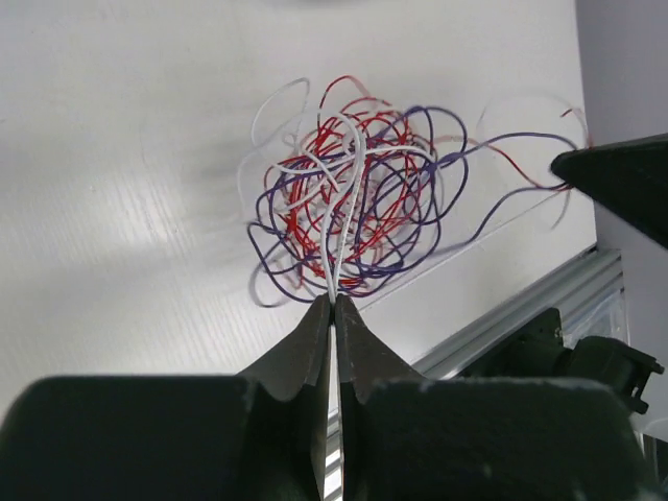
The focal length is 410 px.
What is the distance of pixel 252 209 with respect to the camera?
34.0cm

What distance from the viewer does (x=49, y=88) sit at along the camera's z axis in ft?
0.858

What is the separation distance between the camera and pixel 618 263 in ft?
2.254

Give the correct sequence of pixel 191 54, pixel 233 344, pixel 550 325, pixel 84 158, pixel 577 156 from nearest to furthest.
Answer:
pixel 577 156 < pixel 84 158 < pixel 191 54 < pixel 233 344 < pixel 550 325

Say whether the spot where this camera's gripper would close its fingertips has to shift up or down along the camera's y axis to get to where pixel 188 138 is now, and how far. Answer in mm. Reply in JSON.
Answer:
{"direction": "up", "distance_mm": 107}

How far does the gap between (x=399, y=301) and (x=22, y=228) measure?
32.7cm

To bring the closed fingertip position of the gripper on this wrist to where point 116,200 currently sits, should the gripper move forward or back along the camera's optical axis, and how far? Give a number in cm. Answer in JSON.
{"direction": "forward", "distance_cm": 13.7}

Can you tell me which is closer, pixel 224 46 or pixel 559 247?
pixel 224 46

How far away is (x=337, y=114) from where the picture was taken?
366mm

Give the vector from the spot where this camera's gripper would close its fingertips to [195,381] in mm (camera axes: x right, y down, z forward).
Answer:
(-10, -7, -115)

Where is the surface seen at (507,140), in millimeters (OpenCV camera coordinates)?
(214, -146, 509)

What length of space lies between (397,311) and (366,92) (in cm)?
22.3

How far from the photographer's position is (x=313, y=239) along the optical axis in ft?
1.204

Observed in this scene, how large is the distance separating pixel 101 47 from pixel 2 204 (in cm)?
12.2

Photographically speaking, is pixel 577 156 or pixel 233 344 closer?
pixel 577 156

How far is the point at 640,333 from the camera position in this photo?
2.298 ft

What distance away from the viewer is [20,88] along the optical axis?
0.254 metres

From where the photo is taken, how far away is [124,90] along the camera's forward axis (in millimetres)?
284

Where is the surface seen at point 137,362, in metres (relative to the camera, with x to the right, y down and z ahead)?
(-0.148, 0.079, 0.302)

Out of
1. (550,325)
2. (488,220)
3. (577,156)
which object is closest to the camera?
(577,156)

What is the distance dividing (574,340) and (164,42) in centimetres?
65.8

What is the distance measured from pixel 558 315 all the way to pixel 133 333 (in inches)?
21.87

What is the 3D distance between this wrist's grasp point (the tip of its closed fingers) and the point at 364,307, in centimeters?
26.6

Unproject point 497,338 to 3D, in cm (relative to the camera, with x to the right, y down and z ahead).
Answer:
(20.7, 10.5, 52.4)

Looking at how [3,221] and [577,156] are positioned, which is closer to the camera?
[577,156]

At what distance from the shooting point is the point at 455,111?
45.7 centimetres

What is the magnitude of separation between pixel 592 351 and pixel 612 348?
0.019 meters
